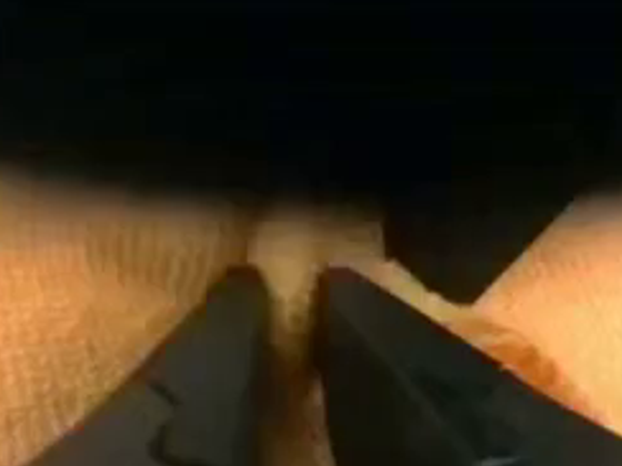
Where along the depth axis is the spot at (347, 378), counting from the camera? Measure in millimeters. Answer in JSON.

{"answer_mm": 93}

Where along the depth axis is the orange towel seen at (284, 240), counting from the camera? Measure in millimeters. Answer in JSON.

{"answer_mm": 122}

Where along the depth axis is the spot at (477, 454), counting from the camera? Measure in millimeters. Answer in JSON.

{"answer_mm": 65}

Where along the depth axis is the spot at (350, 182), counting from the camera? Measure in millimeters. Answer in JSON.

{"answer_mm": 128}

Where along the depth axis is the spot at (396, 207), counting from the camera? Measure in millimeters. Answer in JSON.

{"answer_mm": 126}

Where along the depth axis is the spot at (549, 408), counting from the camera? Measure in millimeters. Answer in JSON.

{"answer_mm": 72}

